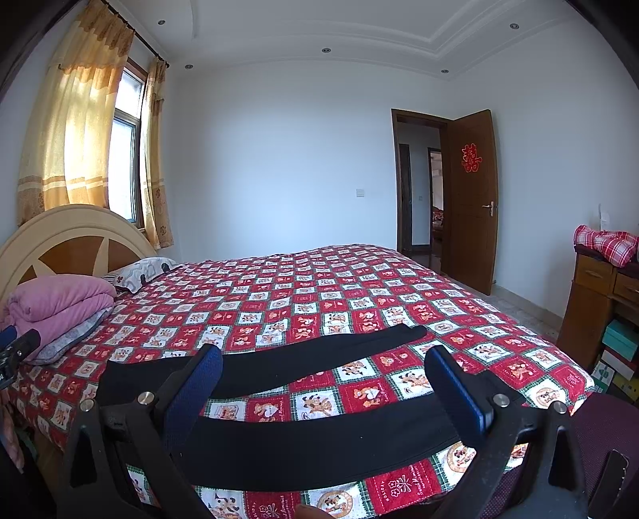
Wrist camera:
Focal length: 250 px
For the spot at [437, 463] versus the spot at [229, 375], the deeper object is the spot at [229, 375].
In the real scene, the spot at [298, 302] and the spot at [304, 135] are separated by 83.0 inches, point to point.
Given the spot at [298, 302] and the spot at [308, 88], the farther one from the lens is the spot at [308, 88].
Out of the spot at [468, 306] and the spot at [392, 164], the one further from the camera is the spot at [392, 164].
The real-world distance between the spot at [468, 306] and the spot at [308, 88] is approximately 103.4 inches.
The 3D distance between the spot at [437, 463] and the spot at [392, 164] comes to 110.2 inches.
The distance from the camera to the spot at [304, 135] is 90.1 inches.
